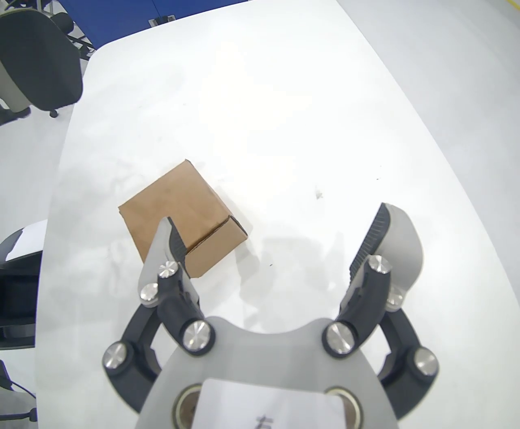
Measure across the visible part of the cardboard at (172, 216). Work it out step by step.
Real size ≈ 10.6 cm
Edges: (148, 185), (210, 267)
Size in pixels = √((210 − 148)² + (267 − 185)²) = 103 px
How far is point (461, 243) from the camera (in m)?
0.21
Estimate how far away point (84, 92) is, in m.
0.37
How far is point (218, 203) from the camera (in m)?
0.17
